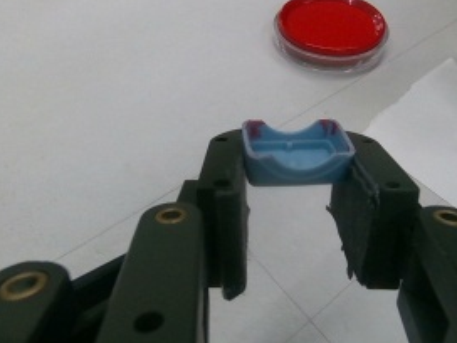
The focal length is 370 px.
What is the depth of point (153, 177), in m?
0.190
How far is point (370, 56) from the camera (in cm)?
24.1
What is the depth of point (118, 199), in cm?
18.2
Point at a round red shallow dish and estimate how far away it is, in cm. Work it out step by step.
Position in the image: (331, 24)
Edges: (278, 26), (385, 26)
Size in the image = 385 − 278 = 107 px
Actual size ≈ 7.5 cm
Distance = focal length × actual size ÷ size in the image = 370 × 7.5 ÷ 107 = 25.9 cm
